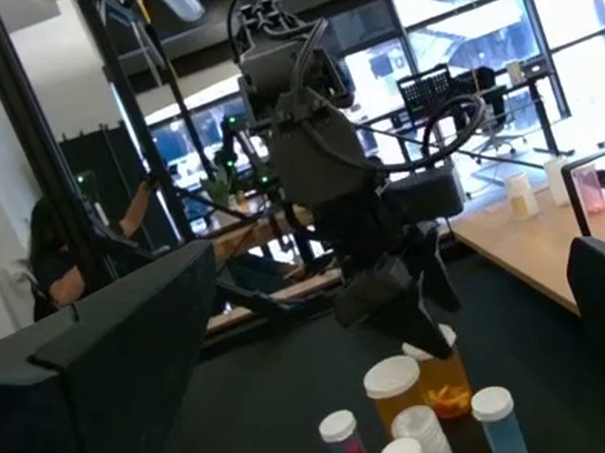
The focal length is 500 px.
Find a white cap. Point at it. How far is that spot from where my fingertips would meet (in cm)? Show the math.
Where the fingertips would meet: at (407, 270), depth ≈ 10.9 cm
White cap: at (392, 376), depth ≈ 38.5 cm
Ahead = object depth - fingertip depth = 38.5 - 10.9 = 27.6 cm
Right of the fingertips ≈ 1.5 cm
Down from the fingertips ≈ 12.9 cm
Distance = sqrt(ahead^2 + right^2 + down^2) = sqrt(27.6^2 + 1.5^2 + 12.9^2) = 30.5 cm
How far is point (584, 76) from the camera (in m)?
3.803
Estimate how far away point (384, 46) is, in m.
3.838
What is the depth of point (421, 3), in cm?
384.2
